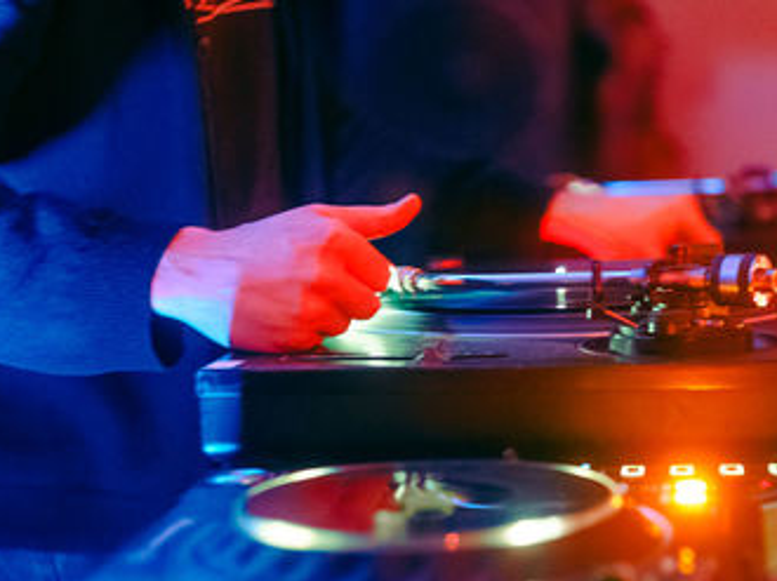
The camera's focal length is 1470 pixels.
**Question:** What depth does the camera see the turntable platter located at (x=424, y=504) at?
**Answer:** ~759 mm

**Question:** Of the cdj player and the spot at pixel (x=137, y=24), which lies nearer to the camera?
**Answer:** The cdj player

**Question:** What's the depth of the turntable located at (x=552, y=372) in this frame?
**Answer:** ~909 mm

**Question:** Which of the two, the spot at pixel (x=173, y=62) or the spot at pixel (x=316, y=271), is further from the camera?
**Answer:** The spot at pixel (x=173, y=62)

**Question:** the camera and the spot at pixel (x=253, y=250) less than 600 mm apart? (yes/no)
**Answer:** No

